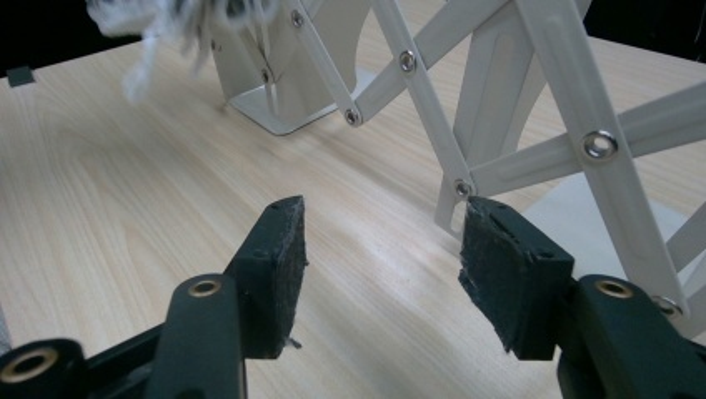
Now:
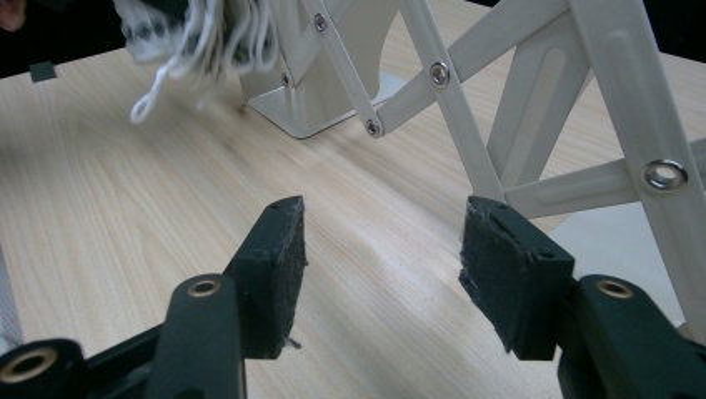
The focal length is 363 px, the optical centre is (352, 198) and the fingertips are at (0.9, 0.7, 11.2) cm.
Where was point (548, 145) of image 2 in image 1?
[504, 126]
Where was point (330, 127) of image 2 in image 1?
[309, 123]
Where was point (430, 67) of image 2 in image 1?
[399, 56]
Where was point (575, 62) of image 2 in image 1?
[521, 46]
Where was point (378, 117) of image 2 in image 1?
[356, 106]
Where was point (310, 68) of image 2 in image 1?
[289, 64]
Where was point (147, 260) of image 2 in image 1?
[132, 256]
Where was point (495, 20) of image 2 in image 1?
[452, 10]
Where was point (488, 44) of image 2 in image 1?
[448, 32]
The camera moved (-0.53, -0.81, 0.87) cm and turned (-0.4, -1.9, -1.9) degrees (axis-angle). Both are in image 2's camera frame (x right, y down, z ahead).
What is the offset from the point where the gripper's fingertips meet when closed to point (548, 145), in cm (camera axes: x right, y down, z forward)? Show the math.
Same point in image 1: (504, 126)
Lens distortion: small
Corrected for the turn = (504, 126) rotated by (0.4, 1.9, 1.9) degrees = (521, 128)
Parallax in x = 521 − 548 = -27 px
Pixels from centre = 521 − 352 = 169 px
Depth = (focal length × move right − pixels from centre × move ahead) / parallax = (363 × (-0.53) − 169 × 0.87) / (-27) = (-192.39 − 147.03) / (-27) = -339.42 / (-27) = 12.6 cm
Right of the camera = (x − centre x) × depth / focal length = (548 − 352) × 12.6 / 363 = 6.8 cm
Down from the camera = (y − centre y) × depth / focal length = (145 − 198) × 12.6 / 363 = -1.8 cm
Offset = (right, down, depth) − fingertips = (6.8, -1.8, 12.6) − (0.9, 0.7, 11.2) = (5.9, -2.5, 1.4) cm
Would closing now pinch that exact spot? no
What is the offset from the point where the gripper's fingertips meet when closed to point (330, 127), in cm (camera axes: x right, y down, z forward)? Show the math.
Same point in image 1: (309, 123)
Lens distortion: small
Corrected for the turn = (309, 123) rotated by (0.4, 1.9, 1.9) degrees = (324, 119)
Parallax in y = 119 − 127 = -8 px, too small to triangulate
Estimated depth ≈ 30.1 cm
Right of the camera = (x − centre x) × depth / focal length = (330 − 352) × 30.1 / 363 = -1.8 cm
Down from the camera = (y − centre y) × depth / focal length = (127 − 198) × 30.1 / 363 = -5.9 cm
Offset = (right, down, depth) − fingertips = (-1.8, -5.9, 30.1) − (0.9, 0.7, 11.2) = (-2.7, -6.6, 18.9) cm
Would closing now pinch that exact spot? no
